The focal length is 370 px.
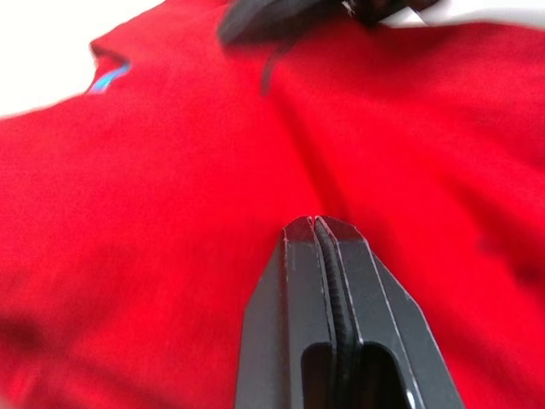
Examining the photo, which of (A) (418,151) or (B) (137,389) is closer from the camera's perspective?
(B) (137,389)

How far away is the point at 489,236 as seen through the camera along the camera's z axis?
9.3 centimetres

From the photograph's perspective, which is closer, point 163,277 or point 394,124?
point 163,277

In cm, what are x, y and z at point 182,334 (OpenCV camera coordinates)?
(-2.0, 2.9, 8.1)

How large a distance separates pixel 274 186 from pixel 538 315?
71mm

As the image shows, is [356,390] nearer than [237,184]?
Yes

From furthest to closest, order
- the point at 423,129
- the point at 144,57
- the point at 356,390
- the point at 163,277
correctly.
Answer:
the point at 144,57 > the point at 423,129 > the point at 163,277 > the point at 356,390

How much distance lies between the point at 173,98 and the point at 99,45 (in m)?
0.085

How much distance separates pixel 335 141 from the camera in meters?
0.114

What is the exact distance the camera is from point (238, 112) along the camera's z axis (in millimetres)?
128

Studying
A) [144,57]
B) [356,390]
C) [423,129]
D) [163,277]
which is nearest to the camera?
[356,390]

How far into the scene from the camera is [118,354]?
0.260 feet

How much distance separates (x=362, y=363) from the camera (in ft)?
0.190

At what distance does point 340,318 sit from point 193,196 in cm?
5.7

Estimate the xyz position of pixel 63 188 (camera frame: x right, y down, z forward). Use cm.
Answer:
(-5.9, -0.5, 10.2)

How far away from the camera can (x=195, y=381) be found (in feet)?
0.248

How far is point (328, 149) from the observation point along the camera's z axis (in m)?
0.113

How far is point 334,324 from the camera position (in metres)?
0.060

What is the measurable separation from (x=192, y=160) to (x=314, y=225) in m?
0.047

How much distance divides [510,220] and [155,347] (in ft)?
0.300

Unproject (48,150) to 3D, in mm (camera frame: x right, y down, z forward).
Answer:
(-70, -17, 113)

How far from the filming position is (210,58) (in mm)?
154

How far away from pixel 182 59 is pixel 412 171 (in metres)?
0.107
